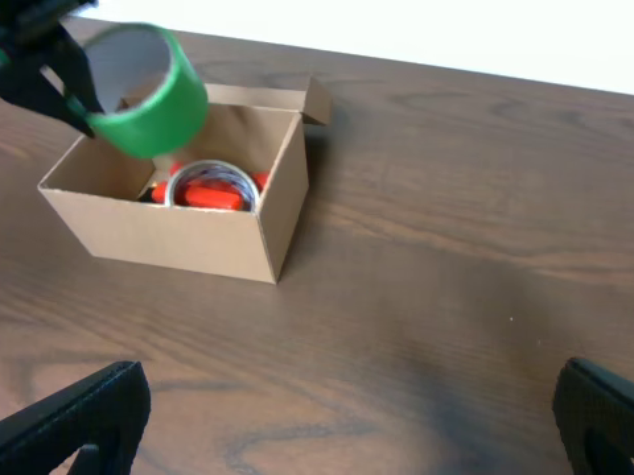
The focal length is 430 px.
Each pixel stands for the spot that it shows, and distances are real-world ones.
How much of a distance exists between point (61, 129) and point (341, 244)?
41.4 centimetres

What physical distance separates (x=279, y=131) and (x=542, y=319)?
0.301 m

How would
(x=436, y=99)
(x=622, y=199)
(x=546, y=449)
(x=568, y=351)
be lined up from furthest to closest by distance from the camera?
(x=436, y=99), (x=622, y=199), (x=568, y=351), (x=546, y=449)

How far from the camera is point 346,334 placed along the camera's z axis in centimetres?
37.0

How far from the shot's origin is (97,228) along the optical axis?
40.0cm

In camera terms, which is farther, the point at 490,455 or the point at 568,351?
the point at 568,351

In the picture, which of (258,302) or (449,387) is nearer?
(449,387)

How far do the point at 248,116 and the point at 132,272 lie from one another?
0.188m

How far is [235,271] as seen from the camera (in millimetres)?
401

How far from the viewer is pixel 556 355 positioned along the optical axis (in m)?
0.343

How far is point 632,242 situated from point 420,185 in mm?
222

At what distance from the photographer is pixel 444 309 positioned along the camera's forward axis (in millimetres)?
377

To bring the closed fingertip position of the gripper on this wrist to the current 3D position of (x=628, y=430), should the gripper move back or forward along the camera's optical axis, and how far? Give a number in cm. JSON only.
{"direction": "back", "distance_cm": 3.1}

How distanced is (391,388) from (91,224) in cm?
29.8

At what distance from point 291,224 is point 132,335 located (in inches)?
6.82

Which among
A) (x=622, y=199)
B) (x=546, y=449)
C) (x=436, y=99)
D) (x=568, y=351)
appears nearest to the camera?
(x=546, y=449)

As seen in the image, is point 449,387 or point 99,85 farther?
point 449,387

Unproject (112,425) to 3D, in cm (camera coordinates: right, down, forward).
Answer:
(-4.1, 3.8, 8.9)

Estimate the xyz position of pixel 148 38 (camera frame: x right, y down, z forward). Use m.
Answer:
(-0.124, -0.147, 0.324)

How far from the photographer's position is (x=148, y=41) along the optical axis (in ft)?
1.069

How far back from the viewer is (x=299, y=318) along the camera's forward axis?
383 mm

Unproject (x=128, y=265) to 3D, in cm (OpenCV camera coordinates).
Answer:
(-18.3, 2.8, 43.4)

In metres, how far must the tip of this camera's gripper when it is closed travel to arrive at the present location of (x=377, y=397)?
0.259

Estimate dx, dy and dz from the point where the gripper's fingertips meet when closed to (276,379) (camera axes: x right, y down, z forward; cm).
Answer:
(-3.9, 8.0, 25.5)

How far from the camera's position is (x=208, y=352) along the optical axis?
1.211ft

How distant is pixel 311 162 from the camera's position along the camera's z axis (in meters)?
0.512

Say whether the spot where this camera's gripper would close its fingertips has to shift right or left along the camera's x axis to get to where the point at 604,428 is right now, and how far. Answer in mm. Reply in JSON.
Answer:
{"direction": "right", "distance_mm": 43}
